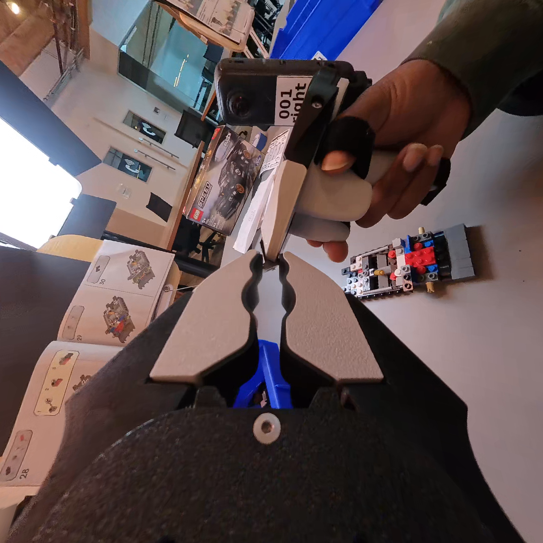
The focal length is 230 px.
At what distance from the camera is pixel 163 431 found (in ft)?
0.16

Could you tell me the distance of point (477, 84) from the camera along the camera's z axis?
141mm

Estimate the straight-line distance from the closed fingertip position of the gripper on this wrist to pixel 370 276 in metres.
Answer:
0.15

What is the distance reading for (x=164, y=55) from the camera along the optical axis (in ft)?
16.34

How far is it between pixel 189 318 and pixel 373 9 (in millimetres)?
649

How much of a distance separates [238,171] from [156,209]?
2563 mm

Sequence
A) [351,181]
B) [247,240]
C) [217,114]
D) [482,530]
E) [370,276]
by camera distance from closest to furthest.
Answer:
[482,530], [351,181], [370,276], [247,240], [217,114]

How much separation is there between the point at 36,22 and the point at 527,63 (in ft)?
21.85

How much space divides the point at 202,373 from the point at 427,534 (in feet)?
0.18

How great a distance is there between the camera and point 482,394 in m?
0.16

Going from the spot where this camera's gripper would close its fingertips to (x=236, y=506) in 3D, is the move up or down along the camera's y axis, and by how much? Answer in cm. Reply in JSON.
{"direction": "down", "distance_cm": 5.0}

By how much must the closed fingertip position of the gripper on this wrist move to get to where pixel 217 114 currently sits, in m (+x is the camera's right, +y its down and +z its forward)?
(-0.885, -2.549, 3.566)

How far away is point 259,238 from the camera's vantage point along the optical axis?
0.54m

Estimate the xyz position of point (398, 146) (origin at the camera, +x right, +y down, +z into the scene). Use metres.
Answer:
(0.088, -0.087, 0.159)

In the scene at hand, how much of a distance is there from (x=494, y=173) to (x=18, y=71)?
6.07 m

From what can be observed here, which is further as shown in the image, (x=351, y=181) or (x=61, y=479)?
(x=351, y=181)

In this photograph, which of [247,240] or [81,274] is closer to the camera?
[81,274]

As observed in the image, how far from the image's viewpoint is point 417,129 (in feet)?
0.50

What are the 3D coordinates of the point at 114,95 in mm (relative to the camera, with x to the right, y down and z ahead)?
(-3264, -3677, 4751)

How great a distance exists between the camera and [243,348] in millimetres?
70

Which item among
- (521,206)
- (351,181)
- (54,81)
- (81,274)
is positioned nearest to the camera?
(351,181)

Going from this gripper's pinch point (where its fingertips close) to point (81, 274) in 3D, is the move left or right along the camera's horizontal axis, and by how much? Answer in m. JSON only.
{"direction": "left", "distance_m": 0.334}

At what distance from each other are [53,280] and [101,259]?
3.06 inches

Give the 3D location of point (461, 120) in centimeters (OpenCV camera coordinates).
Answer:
(12.7, -10.1, 15.2)

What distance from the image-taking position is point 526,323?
15.3 centimetres

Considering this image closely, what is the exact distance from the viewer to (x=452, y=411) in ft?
0.18

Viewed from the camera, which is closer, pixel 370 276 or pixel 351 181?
pixel 351 181
